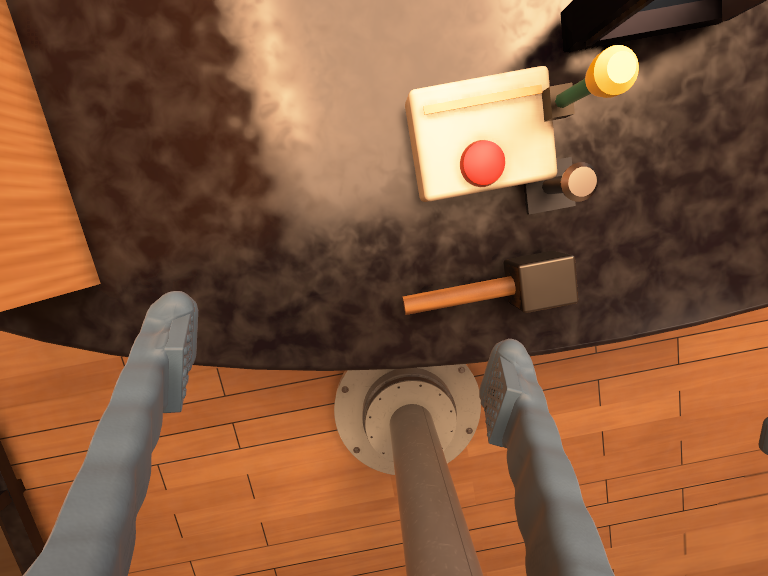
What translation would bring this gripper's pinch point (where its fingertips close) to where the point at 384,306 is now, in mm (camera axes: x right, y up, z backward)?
(16, -2, -428)

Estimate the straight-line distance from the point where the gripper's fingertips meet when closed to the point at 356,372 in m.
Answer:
1.259

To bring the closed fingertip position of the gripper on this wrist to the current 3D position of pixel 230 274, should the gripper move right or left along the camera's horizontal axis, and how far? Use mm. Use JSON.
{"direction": "left", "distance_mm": 211}

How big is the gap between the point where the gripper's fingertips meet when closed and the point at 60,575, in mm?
119

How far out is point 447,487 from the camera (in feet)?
3.113

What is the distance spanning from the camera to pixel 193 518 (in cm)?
153.5

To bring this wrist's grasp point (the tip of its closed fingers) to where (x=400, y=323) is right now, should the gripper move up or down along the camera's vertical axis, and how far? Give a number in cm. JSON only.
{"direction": "down", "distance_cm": 2.8}

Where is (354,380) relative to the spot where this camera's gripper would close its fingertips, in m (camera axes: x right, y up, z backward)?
(-0.090, -0.304, -1.232)

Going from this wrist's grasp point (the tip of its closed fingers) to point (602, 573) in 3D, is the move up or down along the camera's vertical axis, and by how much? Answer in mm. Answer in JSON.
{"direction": "down", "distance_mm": 32}

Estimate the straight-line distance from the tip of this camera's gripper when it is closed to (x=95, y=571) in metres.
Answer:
0.116

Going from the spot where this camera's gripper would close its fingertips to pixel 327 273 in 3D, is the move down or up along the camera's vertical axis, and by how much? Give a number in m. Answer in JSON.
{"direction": "up", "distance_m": 0.048}

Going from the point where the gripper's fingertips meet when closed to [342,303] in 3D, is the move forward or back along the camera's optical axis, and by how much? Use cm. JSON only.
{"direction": "forward", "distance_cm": 42.4}

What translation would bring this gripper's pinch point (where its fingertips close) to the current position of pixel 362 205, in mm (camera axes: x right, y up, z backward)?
(-16, 146, -397)

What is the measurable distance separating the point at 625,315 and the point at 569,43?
406 mm

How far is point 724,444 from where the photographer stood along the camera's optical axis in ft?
5.198

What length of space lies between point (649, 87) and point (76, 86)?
787mm

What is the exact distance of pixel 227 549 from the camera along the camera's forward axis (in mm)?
1569

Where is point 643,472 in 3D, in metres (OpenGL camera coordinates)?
(1.050, -0.746, -1.592)

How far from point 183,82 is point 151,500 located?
5.234 ft

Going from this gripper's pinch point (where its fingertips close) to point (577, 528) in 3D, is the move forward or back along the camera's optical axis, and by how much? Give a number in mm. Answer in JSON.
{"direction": "back", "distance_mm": 84}
